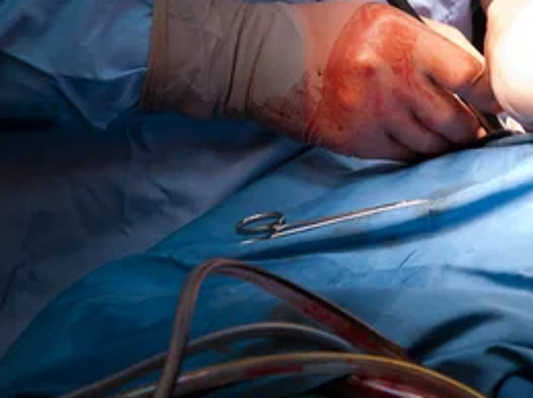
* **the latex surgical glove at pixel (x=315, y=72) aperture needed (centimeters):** 9
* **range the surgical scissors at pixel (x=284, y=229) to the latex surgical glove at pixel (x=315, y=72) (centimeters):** 12
